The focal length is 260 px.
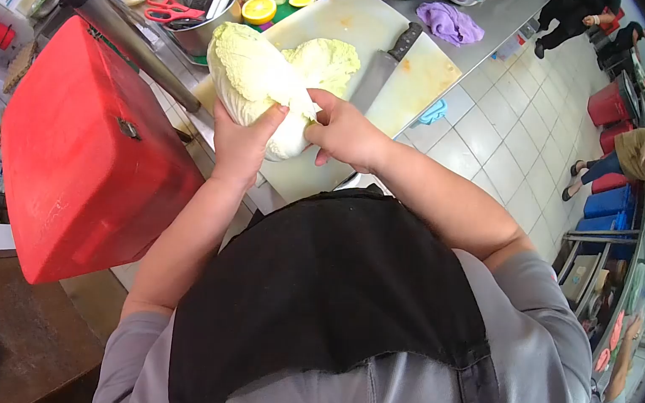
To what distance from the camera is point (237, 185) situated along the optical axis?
304mm

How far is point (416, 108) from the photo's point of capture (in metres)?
0.473

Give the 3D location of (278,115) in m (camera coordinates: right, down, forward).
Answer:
(-0.050, -0.101, 0.293)

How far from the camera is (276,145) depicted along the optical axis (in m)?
0.323

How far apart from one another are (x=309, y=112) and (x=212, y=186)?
0.496ft

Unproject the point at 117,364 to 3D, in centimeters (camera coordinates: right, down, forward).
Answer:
(-18.3, 15.2, 14.6)

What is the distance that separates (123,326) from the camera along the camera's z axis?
0.625 feet

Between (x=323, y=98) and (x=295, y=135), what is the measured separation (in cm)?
6.6

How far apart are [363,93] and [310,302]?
398 millimetres

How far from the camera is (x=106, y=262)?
53.0cm

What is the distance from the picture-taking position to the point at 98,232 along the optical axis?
400 millimetres

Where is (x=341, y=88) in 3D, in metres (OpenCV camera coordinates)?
(0.039, -0.209, 0.451)

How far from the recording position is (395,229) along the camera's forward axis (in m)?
0.265

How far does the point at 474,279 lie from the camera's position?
0.587ft

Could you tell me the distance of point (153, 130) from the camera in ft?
1.873

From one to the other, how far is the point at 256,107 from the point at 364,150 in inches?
5.45
